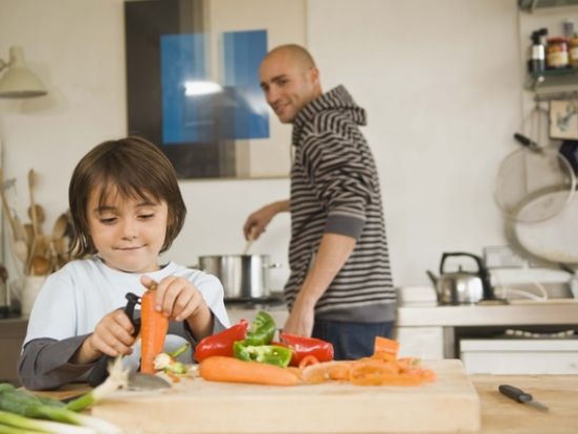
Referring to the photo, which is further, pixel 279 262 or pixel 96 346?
pixel 279 262

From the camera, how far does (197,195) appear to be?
2.83 meters

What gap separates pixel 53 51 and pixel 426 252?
5.11 feet

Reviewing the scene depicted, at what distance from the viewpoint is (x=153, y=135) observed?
285cm

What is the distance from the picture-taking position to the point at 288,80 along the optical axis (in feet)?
7.02

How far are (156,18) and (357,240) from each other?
1.35m

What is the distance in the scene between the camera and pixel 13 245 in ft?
9.44

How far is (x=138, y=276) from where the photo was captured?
129 centimetres

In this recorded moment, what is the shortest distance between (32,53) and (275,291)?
1.28 metres

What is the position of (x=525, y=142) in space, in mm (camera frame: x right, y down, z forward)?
(798, -253, 2674)

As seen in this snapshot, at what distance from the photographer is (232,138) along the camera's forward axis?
2.81 meters

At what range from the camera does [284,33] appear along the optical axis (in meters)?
2.79

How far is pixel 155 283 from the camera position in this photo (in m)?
1.07

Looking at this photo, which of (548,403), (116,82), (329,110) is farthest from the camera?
(116,82)

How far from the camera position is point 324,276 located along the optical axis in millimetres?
1906

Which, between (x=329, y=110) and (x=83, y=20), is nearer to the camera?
(x=329, y=110)

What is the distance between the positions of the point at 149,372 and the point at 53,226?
1.94m

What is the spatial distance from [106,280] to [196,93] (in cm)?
165

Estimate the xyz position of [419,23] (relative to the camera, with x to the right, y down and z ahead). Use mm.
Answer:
(453, -672, 2745)

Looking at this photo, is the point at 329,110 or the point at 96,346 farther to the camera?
the point at 329,110

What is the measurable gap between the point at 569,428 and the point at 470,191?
6.41 ft

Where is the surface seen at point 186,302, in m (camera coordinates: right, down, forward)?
(-0.14, 0.12, 1.08)

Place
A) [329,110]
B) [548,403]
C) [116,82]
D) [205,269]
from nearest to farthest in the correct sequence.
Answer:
[548,403] < [329,110] < [205,269] < [116,82]
